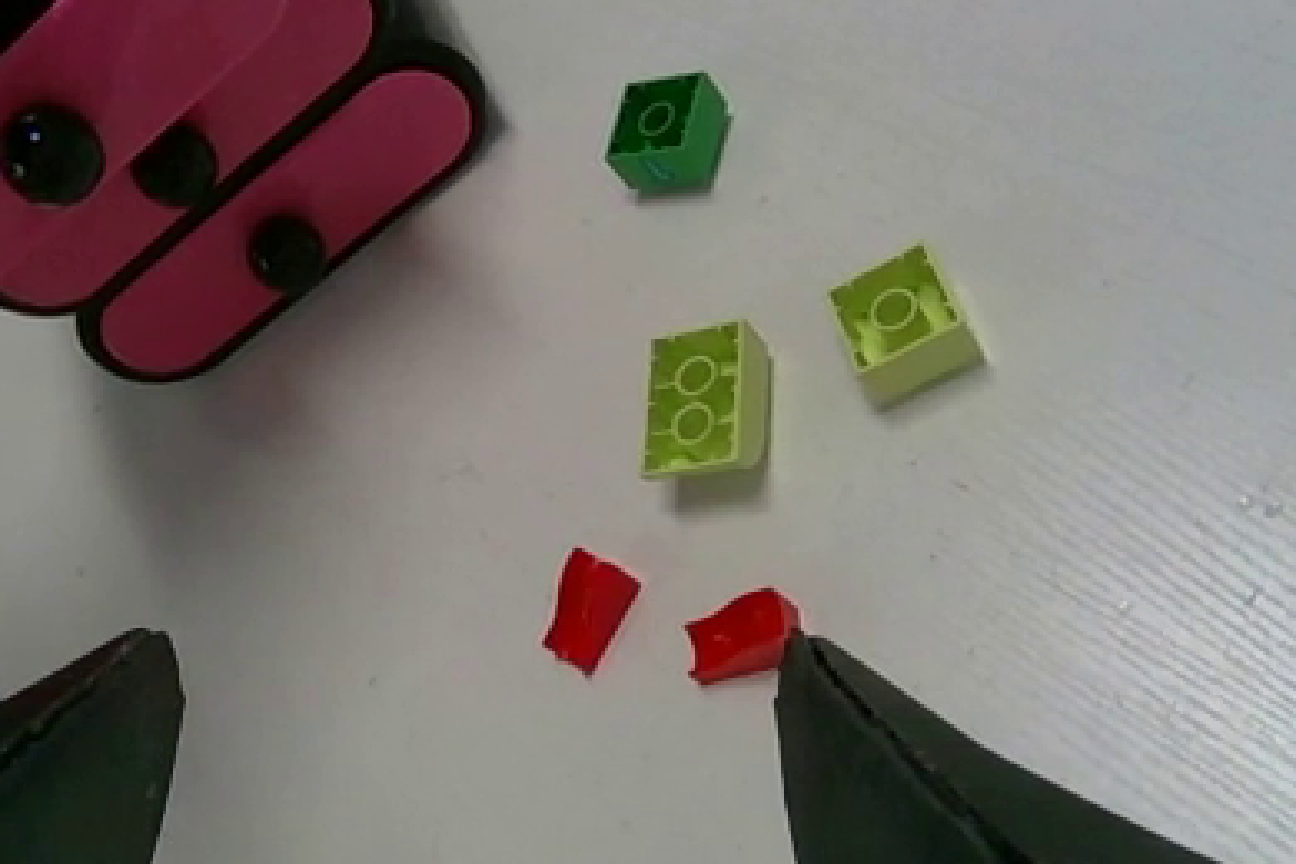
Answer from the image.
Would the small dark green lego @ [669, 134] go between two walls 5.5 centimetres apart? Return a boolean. True
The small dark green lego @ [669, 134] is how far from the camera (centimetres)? 44.0 centimetres.
